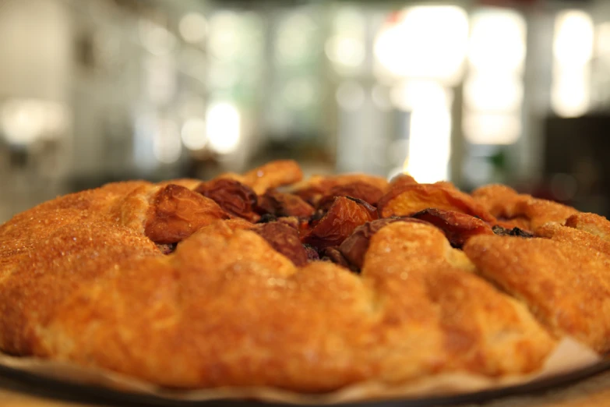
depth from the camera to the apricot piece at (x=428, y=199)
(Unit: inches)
13.8 inches
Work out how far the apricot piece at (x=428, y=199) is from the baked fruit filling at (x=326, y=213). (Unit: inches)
1.6 inches
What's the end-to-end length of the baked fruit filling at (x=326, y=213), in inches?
5.6 inches
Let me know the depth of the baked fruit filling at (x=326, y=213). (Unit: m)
0.355 metres
